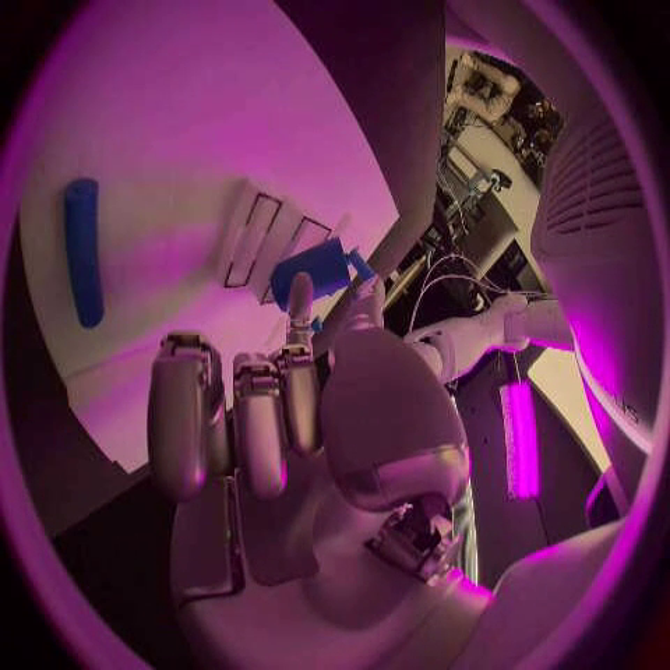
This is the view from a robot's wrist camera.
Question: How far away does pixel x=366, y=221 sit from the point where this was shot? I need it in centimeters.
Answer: 21.6 cm

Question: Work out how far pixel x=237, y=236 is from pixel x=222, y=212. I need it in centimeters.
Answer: 1.4 cm

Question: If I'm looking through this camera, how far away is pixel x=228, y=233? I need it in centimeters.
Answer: 9.6 cm

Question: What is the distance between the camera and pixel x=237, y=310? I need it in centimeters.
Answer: 15.4 cm

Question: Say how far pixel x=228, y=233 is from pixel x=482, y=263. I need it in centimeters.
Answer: 147.7 cm

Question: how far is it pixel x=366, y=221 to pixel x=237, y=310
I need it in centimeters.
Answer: 17.1 cm

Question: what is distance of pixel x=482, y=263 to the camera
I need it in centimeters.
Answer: 100.9 cm

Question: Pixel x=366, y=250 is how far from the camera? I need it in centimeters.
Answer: 28.8 cm

